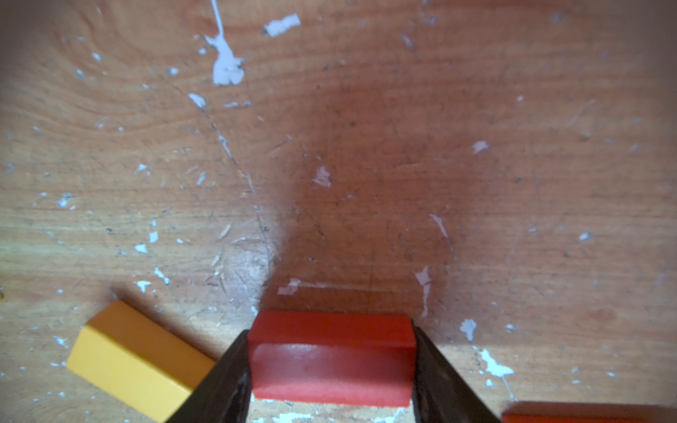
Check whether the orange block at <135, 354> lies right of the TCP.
no
